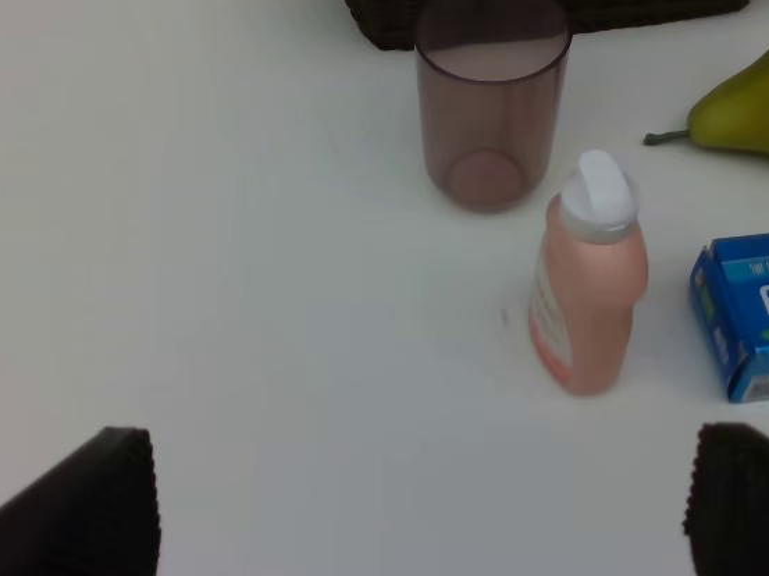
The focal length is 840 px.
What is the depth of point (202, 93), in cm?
40.5
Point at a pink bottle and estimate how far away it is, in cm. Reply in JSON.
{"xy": [587, 285], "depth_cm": 25.6}
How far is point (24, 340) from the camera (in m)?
0.332
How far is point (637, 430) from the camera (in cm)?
30.3
